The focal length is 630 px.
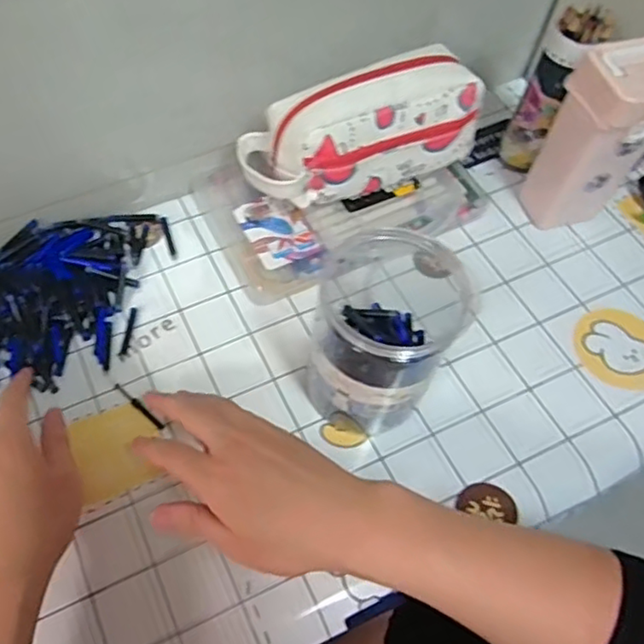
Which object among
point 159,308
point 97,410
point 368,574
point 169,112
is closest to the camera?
point 368,574

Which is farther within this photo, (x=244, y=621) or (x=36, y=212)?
(x=36, y=212)

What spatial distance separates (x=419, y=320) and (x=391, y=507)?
239 mm

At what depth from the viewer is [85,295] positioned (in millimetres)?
551

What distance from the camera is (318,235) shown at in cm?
58.9

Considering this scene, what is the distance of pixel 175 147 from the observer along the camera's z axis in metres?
0.659

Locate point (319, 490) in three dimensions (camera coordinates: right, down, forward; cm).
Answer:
(-0.4, 10.2, 39.3)

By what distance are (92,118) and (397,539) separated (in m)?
0.482

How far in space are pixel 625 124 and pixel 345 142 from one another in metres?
0.223

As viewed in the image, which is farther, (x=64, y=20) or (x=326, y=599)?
(x=64, y=20)

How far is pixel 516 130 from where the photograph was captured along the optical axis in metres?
0.667

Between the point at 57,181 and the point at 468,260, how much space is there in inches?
16.53

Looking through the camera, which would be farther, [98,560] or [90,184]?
[90,184]

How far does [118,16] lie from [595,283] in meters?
0.518

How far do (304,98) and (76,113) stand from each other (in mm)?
237

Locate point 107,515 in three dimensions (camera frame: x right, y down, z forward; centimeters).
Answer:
(-16.8, 14.9, 47.7)

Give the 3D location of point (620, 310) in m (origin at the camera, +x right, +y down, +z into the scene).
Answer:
(0.272, -0.012, 0.623)

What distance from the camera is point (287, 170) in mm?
542

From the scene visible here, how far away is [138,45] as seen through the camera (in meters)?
0.582

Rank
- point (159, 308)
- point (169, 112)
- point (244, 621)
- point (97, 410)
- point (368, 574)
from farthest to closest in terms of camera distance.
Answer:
point (169, 112) > point (159, 308) > point (97, 410) > point (244, 621) > point (368, 574)

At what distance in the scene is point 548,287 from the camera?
2.068 ft

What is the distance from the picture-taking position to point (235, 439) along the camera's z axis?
0.422 m

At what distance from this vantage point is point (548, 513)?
1.728 feet
